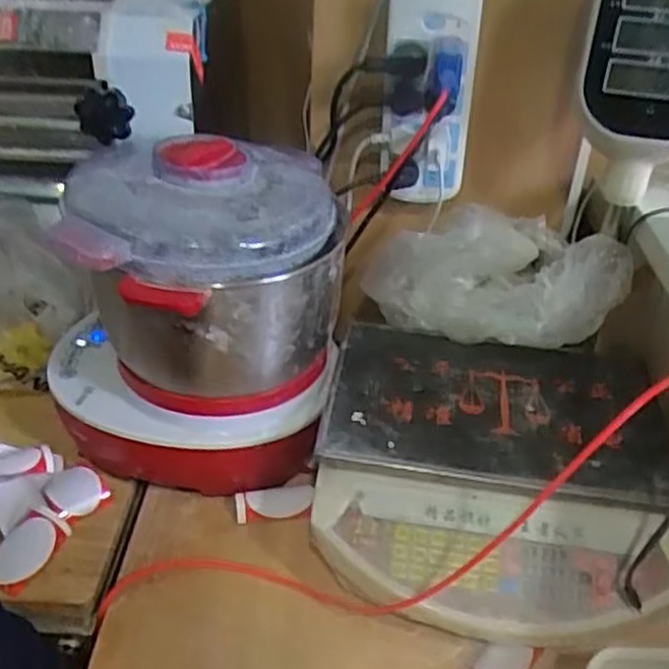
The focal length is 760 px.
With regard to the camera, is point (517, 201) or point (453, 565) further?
point (517, 201)

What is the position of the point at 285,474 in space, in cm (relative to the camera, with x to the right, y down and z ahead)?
(-5.0, 14.1, 76.9)

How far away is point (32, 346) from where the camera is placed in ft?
2.797

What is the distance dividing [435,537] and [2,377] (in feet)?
1.695

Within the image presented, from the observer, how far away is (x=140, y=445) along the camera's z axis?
0.722m

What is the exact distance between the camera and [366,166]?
34.60 inches

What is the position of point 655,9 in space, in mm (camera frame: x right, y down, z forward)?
(275, -278, 654)

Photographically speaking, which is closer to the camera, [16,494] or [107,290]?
[107,290]

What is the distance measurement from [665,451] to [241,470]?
0.403m

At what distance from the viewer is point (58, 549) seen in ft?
2.360

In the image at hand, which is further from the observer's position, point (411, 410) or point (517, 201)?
point (517, 201)

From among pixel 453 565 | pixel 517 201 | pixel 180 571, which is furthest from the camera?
pixel 517 201

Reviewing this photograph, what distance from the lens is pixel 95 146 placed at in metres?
0.757

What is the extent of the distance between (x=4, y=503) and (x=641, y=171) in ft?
2.305

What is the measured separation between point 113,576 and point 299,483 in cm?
20.0

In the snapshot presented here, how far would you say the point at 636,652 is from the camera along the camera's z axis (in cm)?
53.9

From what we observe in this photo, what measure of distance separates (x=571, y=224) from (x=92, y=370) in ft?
1.891

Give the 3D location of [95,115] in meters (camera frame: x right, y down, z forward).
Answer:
(-0.235, -0.215, 0.750)

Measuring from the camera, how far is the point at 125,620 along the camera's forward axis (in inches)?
25.92

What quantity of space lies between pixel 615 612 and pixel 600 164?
457mm

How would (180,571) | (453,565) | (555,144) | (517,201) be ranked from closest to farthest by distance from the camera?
(453,565) → (180,571) → (555,144) → (517,201)

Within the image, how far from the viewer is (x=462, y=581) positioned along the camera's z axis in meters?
0.627

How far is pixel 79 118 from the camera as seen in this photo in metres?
0.763
